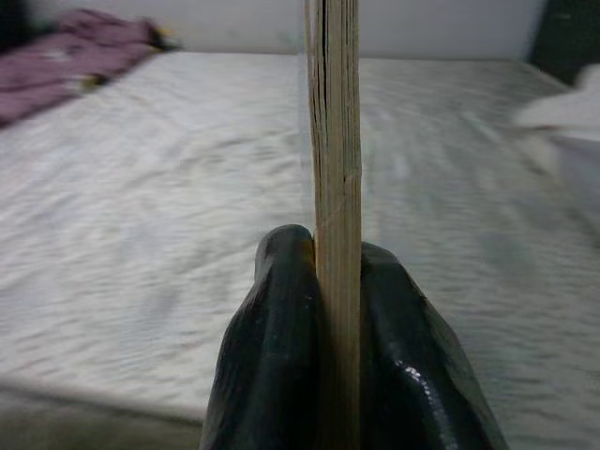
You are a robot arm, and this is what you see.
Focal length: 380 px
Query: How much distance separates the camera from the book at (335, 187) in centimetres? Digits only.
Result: 7.1
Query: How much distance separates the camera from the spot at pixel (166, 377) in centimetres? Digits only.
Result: 31.9
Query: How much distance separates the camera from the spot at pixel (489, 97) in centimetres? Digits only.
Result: 97.8
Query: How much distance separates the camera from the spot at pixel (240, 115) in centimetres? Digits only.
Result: 82.2
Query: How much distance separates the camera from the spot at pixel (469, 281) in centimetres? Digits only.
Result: 42.0
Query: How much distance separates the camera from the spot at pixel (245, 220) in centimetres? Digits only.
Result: 50.2
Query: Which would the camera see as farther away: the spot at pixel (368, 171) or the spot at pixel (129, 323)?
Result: spot at pixel (368, 171)
